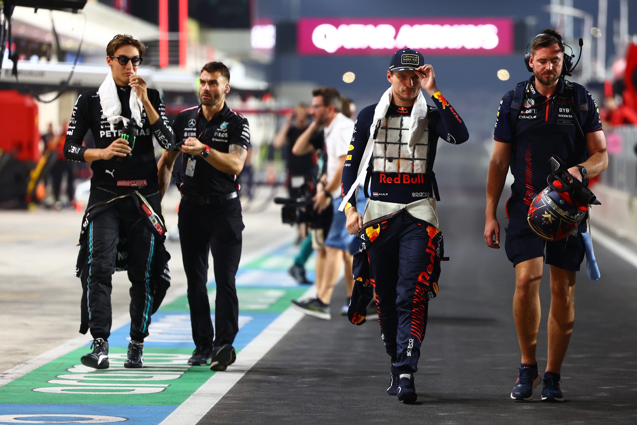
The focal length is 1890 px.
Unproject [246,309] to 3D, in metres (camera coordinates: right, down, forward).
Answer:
(-0.69, 0.92, 18.02)

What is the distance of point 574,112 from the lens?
1055cm

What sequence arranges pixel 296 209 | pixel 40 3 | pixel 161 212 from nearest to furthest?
pixel 161 212 < pixel 40 3 < pixel 296 209

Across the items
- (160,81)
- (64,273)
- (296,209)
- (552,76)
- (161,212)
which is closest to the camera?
(552,76)

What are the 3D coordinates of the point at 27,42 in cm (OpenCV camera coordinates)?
(-324, -189, 2102)

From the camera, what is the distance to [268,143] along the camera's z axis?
203 ft

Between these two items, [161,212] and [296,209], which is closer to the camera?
[161,212]

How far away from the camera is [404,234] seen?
10.8 metres

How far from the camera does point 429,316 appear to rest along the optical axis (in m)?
17.5

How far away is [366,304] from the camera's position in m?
11.2

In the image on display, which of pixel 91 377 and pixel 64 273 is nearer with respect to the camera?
pixel 91 377

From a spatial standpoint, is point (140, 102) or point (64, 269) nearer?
point (140, 102)

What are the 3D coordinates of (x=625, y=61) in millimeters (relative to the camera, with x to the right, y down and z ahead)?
(7239, -3553, 44452)

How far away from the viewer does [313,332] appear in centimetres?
1562

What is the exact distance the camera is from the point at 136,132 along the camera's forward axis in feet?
40.0

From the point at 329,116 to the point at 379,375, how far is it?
5301mm

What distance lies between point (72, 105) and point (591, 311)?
49223 millimetres

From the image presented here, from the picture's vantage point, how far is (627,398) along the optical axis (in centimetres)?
1083

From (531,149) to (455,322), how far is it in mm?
6324

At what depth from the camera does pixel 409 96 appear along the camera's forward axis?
10.9 meters

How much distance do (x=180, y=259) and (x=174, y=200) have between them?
3108 centimetres

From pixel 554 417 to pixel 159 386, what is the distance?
2.63m

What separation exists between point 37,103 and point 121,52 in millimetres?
39456
